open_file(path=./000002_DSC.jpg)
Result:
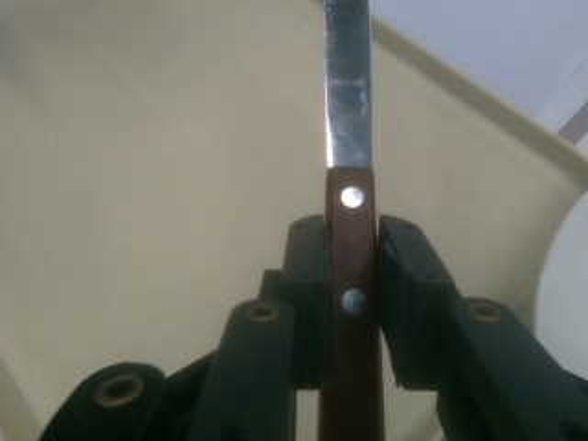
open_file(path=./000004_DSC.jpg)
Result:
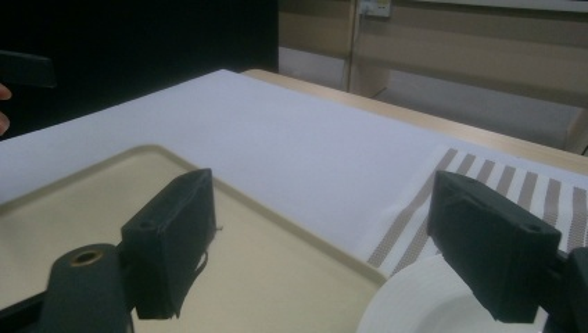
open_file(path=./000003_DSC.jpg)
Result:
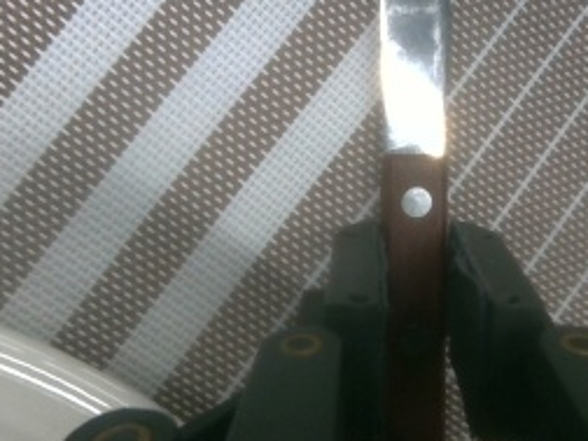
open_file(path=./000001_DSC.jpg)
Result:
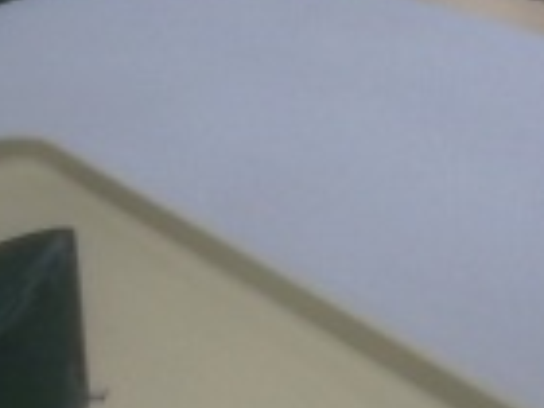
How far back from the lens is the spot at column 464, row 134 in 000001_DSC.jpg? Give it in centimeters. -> It's roughly 43.0 centimeters from the lens.
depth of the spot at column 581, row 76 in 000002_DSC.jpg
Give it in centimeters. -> The spot at column 581, row 76 in 000002_DSC.jpg sits about 22.5 centimeters away.
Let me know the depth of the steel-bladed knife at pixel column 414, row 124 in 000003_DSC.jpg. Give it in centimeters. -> 8.7 centimeters, roughly.
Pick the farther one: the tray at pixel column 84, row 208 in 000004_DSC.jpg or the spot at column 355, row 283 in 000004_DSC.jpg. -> The tray at pixel column 84, row 208 in 000004_DSC.jpg lies farther out.
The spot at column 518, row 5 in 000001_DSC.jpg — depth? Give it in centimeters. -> It's about 60.3 centimeters away.
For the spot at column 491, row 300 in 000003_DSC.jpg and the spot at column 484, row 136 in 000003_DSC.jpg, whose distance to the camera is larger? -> My answer is the spot at column 484, row 136 in 000003_DSC.jpg.
